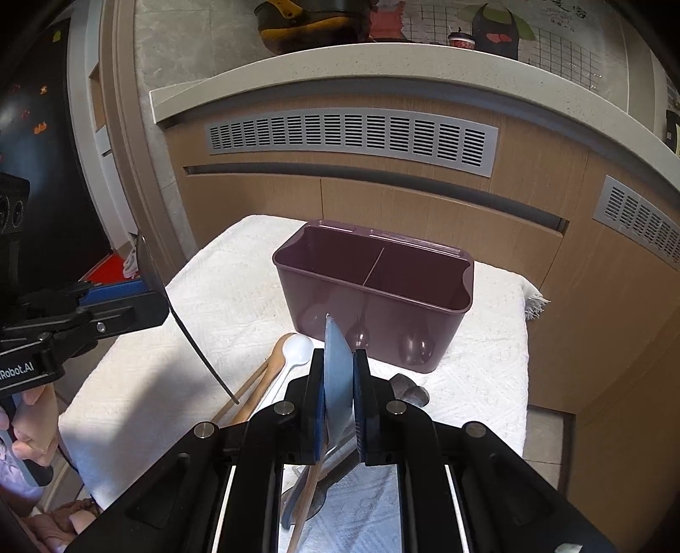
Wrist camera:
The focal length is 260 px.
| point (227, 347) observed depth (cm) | 30.0 |
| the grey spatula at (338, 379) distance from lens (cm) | 10.0 |
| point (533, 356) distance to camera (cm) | 46.7 |
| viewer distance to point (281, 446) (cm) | 6.6 |
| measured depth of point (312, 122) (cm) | 38.3 |
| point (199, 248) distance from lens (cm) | 80.0 |
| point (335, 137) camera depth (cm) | 38.7 |
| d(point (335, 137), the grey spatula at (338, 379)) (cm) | 40.6 |
